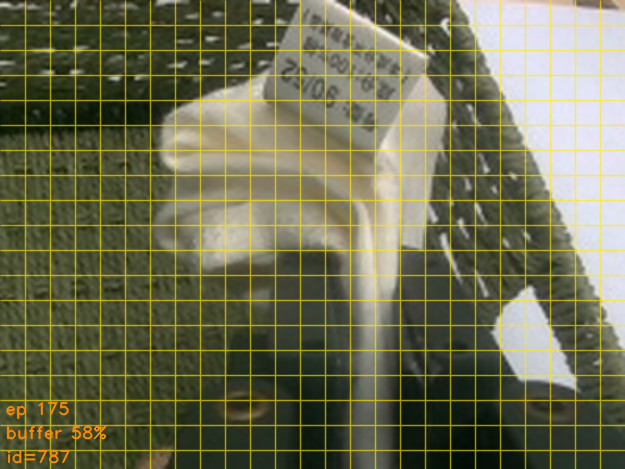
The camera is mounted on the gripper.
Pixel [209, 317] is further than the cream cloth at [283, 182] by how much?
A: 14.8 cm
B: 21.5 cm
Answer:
A: 14.8 cm
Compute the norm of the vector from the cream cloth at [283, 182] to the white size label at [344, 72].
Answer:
2.0 cm
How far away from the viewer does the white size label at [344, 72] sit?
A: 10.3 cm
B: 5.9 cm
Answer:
A: 10.3 cm
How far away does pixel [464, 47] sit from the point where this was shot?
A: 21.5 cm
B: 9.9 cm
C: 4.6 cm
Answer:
A: 21.5 cm
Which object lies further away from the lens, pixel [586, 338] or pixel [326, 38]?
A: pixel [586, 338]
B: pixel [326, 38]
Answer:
A: pixel [586, 338]
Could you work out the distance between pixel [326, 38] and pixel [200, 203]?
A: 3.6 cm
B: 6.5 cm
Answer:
A: 3.6 cm
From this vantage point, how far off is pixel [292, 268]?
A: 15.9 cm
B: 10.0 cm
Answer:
B: 10.0 cm
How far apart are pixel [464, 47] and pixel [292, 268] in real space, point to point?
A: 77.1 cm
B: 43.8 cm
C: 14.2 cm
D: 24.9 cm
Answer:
C: 14.2 cm
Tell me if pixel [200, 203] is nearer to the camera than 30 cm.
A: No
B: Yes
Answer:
B: Yes
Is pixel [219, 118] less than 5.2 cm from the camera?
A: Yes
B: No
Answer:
B: No
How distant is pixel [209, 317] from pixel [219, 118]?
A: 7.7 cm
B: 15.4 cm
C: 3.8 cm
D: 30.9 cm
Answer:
B: 15.4 cm
